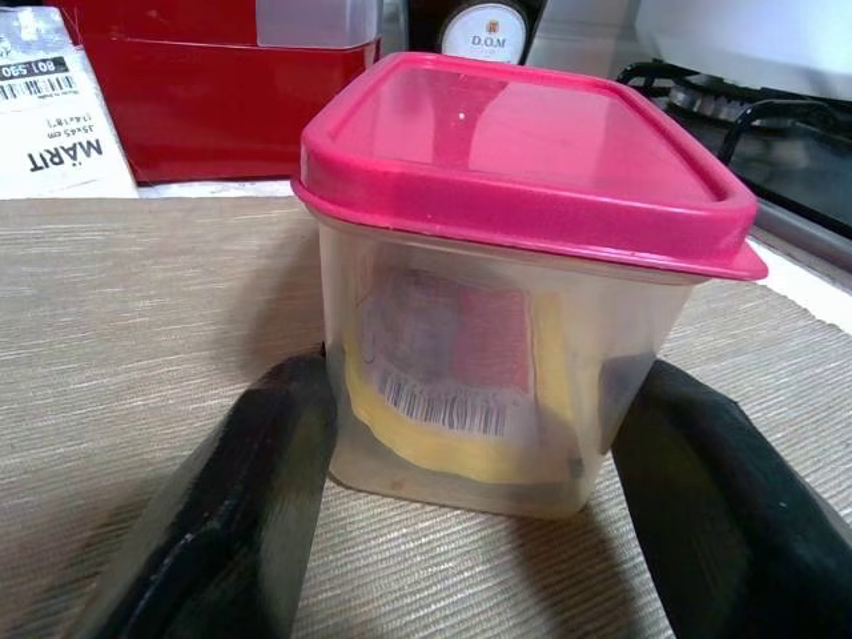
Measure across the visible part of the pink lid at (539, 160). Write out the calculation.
Actual size ≈ 6.1 cm
Endpoints: (308, 126), (750, 192)
Size in the image = √((750 - 308)² + (192 - 126)²) = 447 px
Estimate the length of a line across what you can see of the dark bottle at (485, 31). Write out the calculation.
Actual size ≈ 8.5 cm
Endpoints: (408, 31), (534, 31)
Size in the image = 534 - 408 = 126 px
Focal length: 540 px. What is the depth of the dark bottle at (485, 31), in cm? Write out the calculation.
Distance = focal length × actual size / size in the image = 540 × 8.5 / 126 = 36.4 cm
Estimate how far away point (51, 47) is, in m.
0.179
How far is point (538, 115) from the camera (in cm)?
10.7
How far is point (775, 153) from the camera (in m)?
0.333
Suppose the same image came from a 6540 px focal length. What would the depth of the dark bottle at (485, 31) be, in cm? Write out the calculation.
Distance = focal length × actual size / size in the image = 6540 × 8.5 / 126 = 441.2 cm
